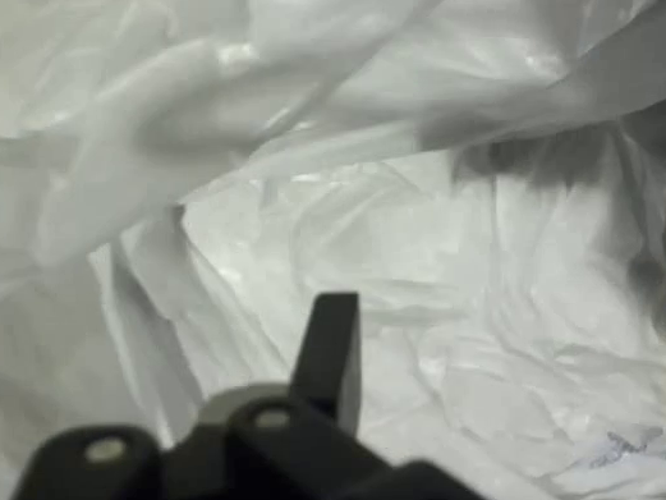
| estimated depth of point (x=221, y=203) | 28.4 cm |
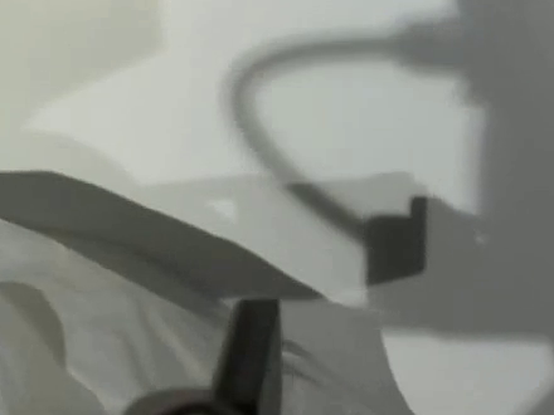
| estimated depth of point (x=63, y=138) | 28.6 cm |
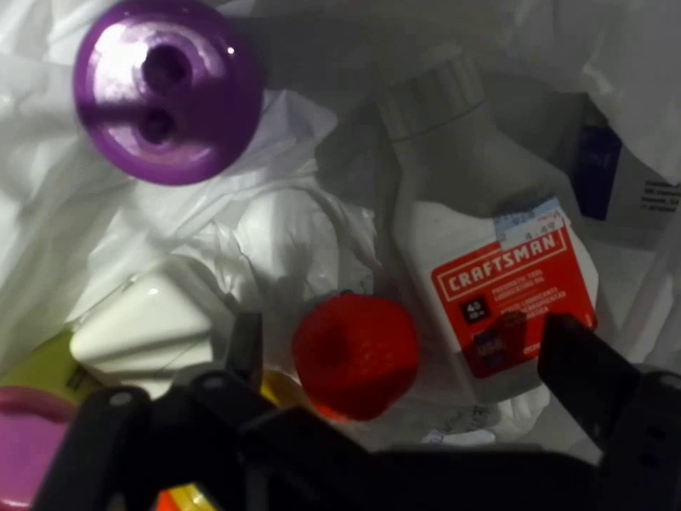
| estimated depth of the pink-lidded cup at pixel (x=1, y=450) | 14.9 cm |
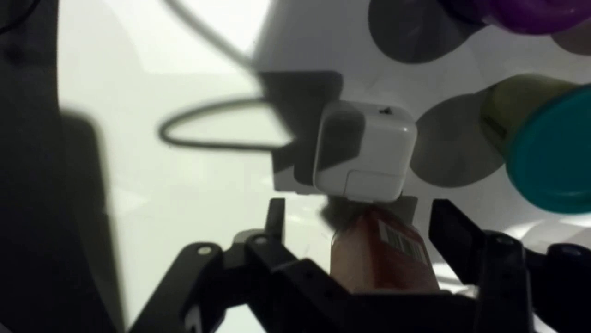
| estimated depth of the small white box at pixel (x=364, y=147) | 15.8 cm |
